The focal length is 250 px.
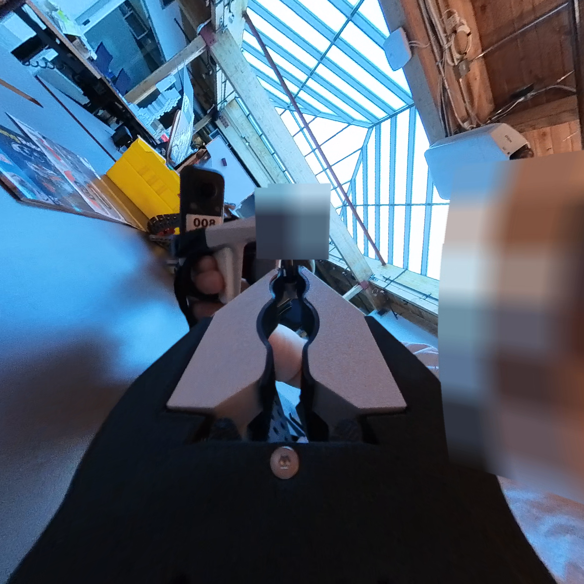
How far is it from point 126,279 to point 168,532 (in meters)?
0.306

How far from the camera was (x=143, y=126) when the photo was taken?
3553 millimetres

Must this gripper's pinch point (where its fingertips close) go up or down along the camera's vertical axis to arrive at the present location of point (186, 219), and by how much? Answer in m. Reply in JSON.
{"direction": "up", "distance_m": 0.063}

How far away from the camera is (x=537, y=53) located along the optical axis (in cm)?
189.0

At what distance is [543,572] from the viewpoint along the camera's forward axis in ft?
0.132

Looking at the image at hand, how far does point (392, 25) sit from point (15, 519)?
3170 millimetres

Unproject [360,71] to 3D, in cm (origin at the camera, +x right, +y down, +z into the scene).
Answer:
(128.5, -411.2, 457.1)

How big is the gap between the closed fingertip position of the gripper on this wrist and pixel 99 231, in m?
0.297

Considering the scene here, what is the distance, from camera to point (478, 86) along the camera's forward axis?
2238 millimetres

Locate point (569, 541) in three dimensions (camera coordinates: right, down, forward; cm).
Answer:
(22.0, 19.8, 19.4)

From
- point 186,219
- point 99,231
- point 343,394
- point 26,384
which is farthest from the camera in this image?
point 99,231

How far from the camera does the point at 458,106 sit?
7.331 ft

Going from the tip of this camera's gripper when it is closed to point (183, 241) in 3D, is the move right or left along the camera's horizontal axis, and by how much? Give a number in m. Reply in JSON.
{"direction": "left", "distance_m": 0.084}

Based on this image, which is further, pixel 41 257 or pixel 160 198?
pixel 160 198

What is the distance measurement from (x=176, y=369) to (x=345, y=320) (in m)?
0.060

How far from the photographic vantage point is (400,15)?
1953 millimetres

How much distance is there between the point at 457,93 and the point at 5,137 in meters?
3.092

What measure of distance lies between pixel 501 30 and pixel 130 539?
336.0 centimetres

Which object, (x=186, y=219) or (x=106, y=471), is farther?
(x=186, y=219)

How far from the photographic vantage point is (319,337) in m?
0.086

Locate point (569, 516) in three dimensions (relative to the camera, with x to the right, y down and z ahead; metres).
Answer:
(0.233, 0.189, 0.206)

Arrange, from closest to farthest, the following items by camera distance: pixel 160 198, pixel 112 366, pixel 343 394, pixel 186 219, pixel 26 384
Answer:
pixel 343 394
pixel 26 384
pixel 112 366
pixel 186 219
pixel 160 198

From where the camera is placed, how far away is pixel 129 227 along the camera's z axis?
0.407 metres

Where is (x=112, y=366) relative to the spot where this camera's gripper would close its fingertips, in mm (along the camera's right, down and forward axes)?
(-134, 70, 31)

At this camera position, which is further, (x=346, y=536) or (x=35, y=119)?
(x=35, y=119)

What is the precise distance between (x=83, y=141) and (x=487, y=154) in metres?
2.363

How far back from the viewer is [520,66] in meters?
2.017
